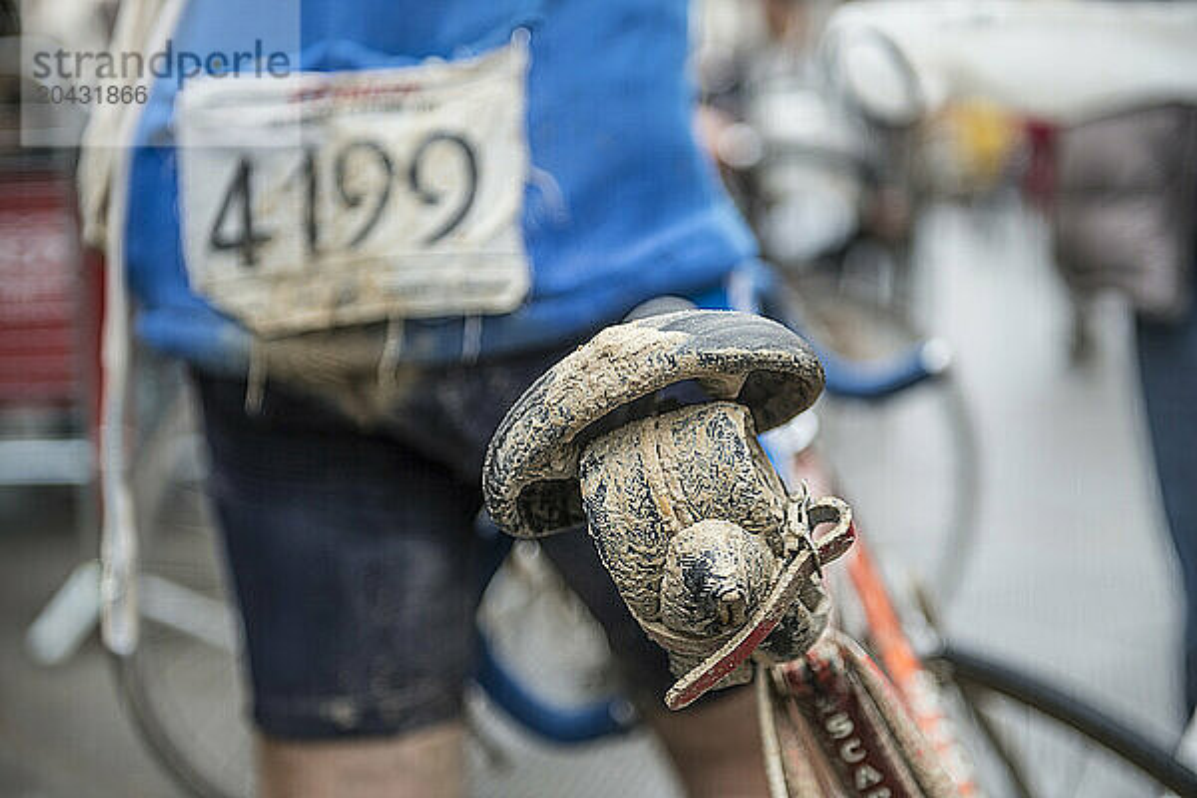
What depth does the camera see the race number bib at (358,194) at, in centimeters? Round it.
148 cm.

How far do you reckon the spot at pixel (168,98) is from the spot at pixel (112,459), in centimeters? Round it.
30 cm.

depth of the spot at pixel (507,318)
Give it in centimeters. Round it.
149 cm.

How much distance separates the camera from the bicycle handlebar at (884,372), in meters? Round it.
2.38 m.

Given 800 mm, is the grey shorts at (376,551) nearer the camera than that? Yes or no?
No.

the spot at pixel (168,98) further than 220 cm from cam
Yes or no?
No.

